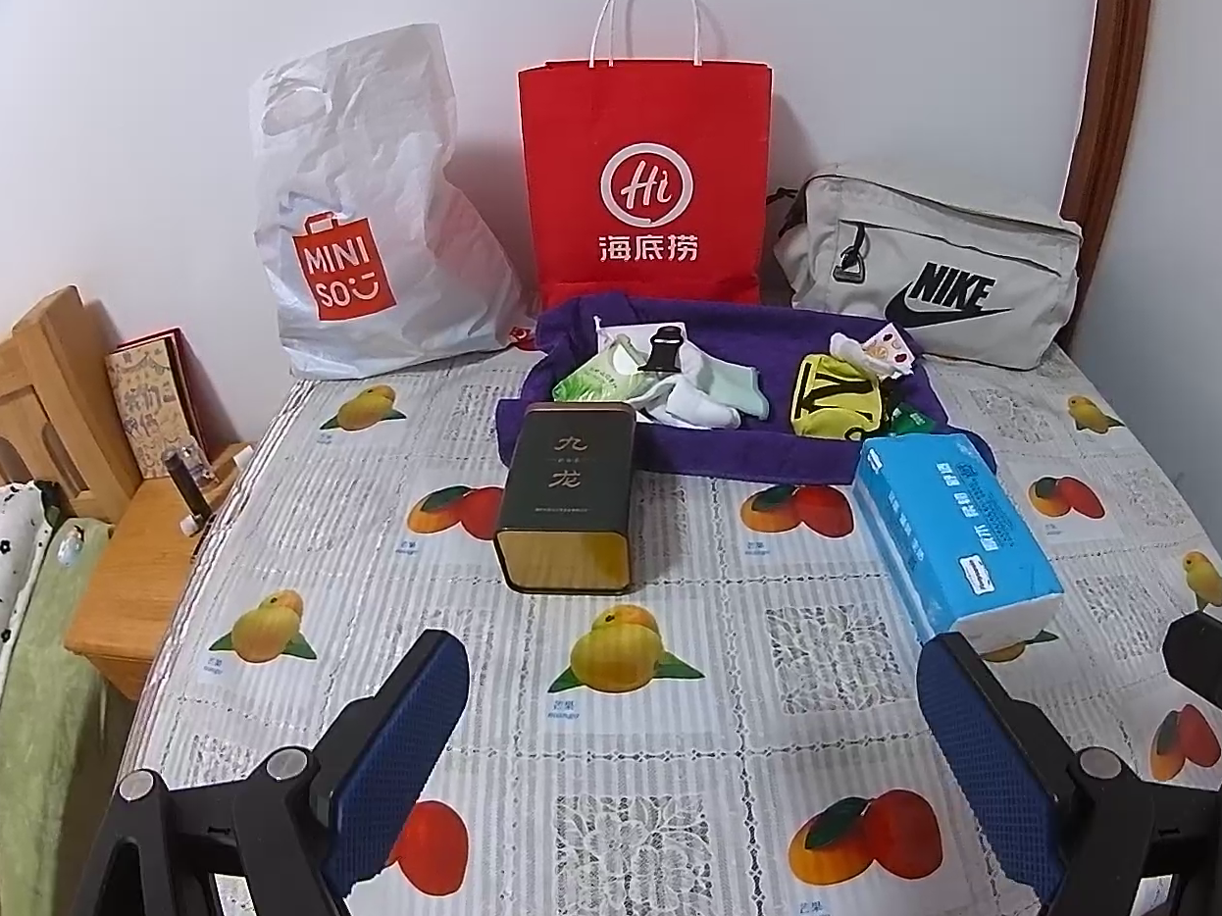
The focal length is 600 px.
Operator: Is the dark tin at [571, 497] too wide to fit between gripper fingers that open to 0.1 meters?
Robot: no
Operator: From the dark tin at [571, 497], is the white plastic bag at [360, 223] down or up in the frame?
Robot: up
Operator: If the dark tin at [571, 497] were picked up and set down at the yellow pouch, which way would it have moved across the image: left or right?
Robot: right
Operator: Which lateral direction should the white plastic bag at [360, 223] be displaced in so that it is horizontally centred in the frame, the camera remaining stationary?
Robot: right
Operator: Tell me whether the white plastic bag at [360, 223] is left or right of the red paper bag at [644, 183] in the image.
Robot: left
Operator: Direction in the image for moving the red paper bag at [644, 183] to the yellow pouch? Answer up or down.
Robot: down
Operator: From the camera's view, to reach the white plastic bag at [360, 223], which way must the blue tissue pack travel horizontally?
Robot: left
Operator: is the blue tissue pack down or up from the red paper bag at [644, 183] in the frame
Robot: down
